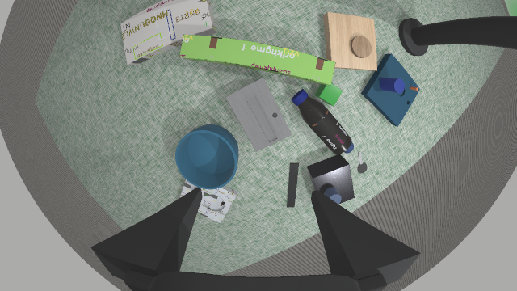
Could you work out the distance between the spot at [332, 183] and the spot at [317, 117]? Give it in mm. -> 137 mm
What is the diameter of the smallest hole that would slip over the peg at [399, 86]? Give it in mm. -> 27 mm
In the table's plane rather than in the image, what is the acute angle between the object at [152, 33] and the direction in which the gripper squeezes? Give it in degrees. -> 14°
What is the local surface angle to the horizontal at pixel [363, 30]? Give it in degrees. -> 0°
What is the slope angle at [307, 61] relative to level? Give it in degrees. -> 0°
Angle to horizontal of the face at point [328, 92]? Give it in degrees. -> 1°
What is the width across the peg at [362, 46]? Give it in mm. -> 43 mm
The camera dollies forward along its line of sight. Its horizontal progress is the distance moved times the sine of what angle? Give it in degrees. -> 20°
